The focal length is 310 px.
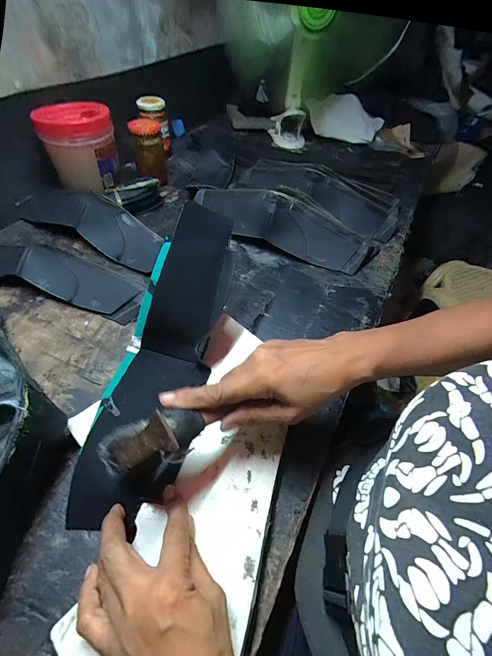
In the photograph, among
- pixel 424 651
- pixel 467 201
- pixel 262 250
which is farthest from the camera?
pixel 467 201

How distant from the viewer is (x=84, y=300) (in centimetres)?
42.9

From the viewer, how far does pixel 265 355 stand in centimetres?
25.6

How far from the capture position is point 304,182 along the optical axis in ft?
1.895

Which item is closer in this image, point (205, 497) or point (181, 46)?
point (205, 497)

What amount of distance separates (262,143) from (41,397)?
31.73 inches

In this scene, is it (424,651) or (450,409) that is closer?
(424,651)

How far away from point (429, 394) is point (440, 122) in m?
1.076

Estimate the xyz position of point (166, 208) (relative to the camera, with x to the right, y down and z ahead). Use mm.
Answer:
(-156, -234, 598)

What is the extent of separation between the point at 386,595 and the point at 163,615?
0.423 feet

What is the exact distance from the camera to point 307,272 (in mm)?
511

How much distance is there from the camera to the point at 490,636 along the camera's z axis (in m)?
0.126

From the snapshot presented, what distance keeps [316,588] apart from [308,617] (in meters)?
0.026

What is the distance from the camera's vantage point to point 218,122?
33.11 inches

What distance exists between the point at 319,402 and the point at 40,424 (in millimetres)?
238

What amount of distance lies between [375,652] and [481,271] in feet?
3.972

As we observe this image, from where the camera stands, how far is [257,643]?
9.16 inches

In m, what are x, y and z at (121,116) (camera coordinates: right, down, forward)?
(-0.286, -0.487, 0.705)

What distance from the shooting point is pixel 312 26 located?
1.803ft

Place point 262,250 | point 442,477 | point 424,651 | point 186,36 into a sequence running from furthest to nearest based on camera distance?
1. point 186,36
2. point 262,250
3. point 442,477
4. point 424,651

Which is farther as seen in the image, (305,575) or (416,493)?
(305,575)

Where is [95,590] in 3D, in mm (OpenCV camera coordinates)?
(-108, 189, 220)

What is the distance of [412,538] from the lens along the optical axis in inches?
6.51
